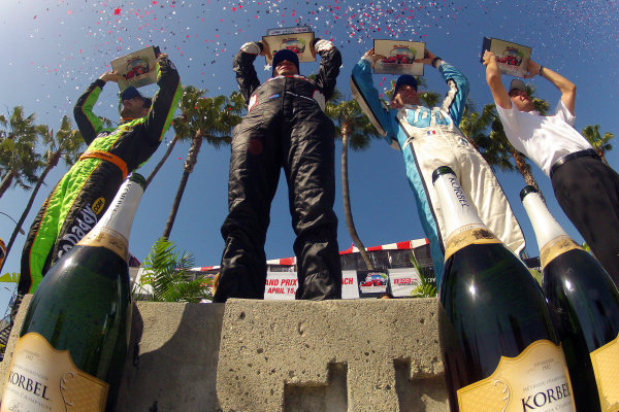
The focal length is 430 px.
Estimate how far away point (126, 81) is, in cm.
348.1
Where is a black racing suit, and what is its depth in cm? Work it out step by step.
Pixel: (306, 172)
Opposite edges: (261, 298), (319, 40)
Apparent size = √((319 - 261)² + (298 - 40)²) = 264 px
True size ≈ 136.3 cm
Distance = focal length · true size / apparent size = 430 · 136.3 / 264 = 222.0 cm
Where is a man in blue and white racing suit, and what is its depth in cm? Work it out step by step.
Pixel: (435, 149)
Opposite edges: (371, 50), (516, 252)
Apparent size = √((516 - 371)² + (252 - 50)²) = 249 px
True size ≈ 149.5 cm
Distance = focal length · true size / apparent size = 430 · 149.5 / 249 = 258.2 cm
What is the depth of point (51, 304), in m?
1.292
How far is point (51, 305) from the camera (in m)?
1.291
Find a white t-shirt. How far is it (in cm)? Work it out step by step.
Pixel: (543, 134)
Opposite edges: (500, 121), (591, 147)
Apparent size = √((591 - 500)² + (147 - 121)²) = 95 px
True size ≈ 58.0 cm
Distance = focal length · true size / apparent size = 430 · 58.0 / 95 = 262.5 cm
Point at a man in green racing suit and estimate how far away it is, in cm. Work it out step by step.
Pixel: (98, 169)
Opposite edges: (18, 293), (170, 62)
Apparent size = √((170 - 18)² + (293 - 62)²) = 277 px
True size ≈ 166.3 cm
Distance = focal length · true size / apparent size = 430 · 166.3 / 277 = 258.2 cm
